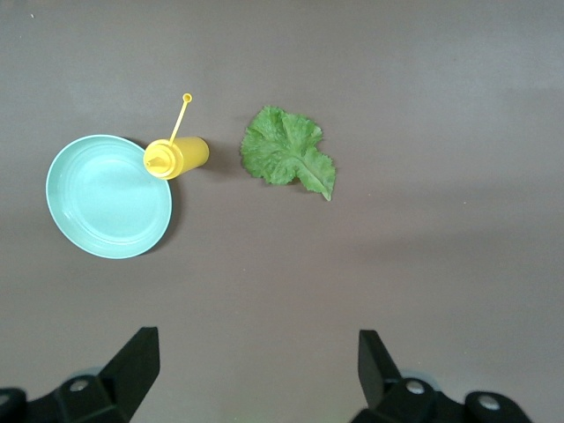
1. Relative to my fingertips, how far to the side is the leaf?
Right 0.9 cm.
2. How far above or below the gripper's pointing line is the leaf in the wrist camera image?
Up 10.8 cm.
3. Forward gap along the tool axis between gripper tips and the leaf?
Around 38.1 cm.
